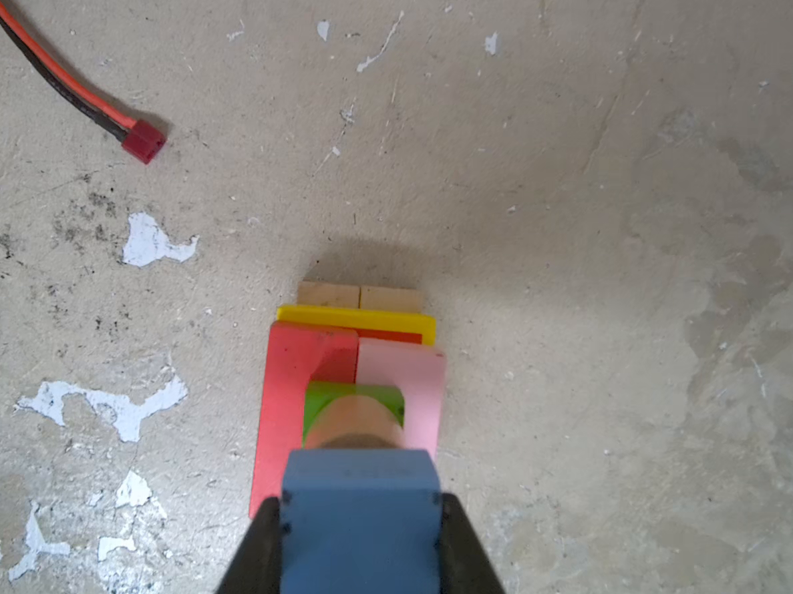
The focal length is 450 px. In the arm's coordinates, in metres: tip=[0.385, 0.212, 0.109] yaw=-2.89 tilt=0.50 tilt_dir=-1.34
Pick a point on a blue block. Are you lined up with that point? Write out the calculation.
Blue block: at (359, 498)
Where the gripper would land: (345, 526)
Offset right in the picture ~ 0.003 m
Offset up in the picture ~ 0.011 m
Picture right, in the arm's axes = (cos(yaw), sin(yaw)) = (cos(-2.89), sin(-2.89)) = (-0.969, -0.249)
Picture up, in the arm's axes = (-sin(yaw), cos(yaw)) = (0.249, -0.969)
Move = offset right * picture right + offset up * picture up = 0.003 * (-0.969, -0.249) + 0.011 * (0.249, -0.969) = (0.000, -0.011) m
Goal = tip + move = (0.385, 0.212) + (0.000, -0.011) = (0.385, 0.201) m
Length of the move = sqrt(0.000**2 + (-0.011)**2) = 0.011 m
Lined up (within 0.02 m)? 0.011 < 0.02, so yes
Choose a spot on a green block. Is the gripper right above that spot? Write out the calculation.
Green block: at (323, 392)
Where the gripper would land: (345, 526)
Offset right in the picture ~ -0.006 m
Offset up in the picture ~ 0.017 m
Picture right, in the arm's axes = (cos(yaw), sin(yaw)) = (cos(-2.89), sin(-2.89)) = (-0.969, -0.249)
Picture up, in the arm's axes = (-sin(yaw), cos(yaw)) = (0.249, -0.969)
Move = offset right * picture right + offset up * picture up = -0.006 * (-0.969, -0.249) + 0.017 * (0.249, -0.969) = (0.010, -0.015) m
Goal = tip + move = (0.385, 0.212) + (0.010, -0.015) = (0.395, 0.197) m
Length of the move = sqrt(0.010**2 + (-0.015)**2) = 0.018 m
Lined up (within 0.02 m)? 0.018 < 0.02, so yes
